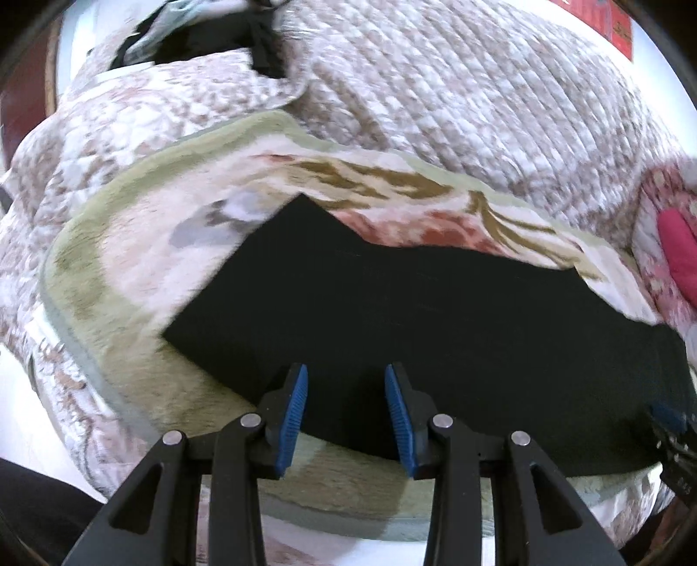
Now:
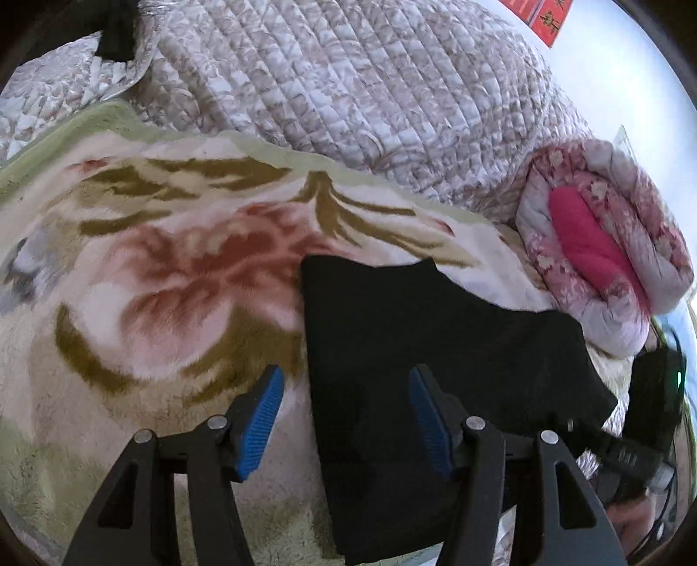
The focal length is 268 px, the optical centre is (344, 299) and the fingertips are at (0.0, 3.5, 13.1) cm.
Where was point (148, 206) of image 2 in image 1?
[351, 197]
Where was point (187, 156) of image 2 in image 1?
[372, 163]
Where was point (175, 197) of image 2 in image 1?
[370, 194]
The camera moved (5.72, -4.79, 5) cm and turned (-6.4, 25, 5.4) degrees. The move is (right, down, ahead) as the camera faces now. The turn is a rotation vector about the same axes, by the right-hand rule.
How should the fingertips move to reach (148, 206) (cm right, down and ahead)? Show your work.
In image 1: (351, 197)
Lens distortion: too large to triangulate
Estimated depth ≈ 17.8 cm
Right of the camera ≈ -17.2 cm
Down from the camera ≈ -8.2 cm
From the fingertips = (right, down, depth) - fingertips = (-17.2, -8.2, 17.8) - (0.0, 3.5, 13.1) = (-17.2, -11.7, 4.7) cm
Would closing now pinch that exact spot? no
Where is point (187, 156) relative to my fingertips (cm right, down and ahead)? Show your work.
In image 1: (372, 163)
Lens distortion: too large to triangulate
Estimated depth ≈ 22.3 cm
Right of the camera ≈ -16.9 cm
Down from the camera ≈ -15.5 cm
From the fingertips = (right, down, depth) - fingertips = (-16.9, -15.5, 22.3) - (0.0, 3.5, 13.1) = (-16.9, -19.0, 9.2) cm
Would closing now pinch that exact spot? no
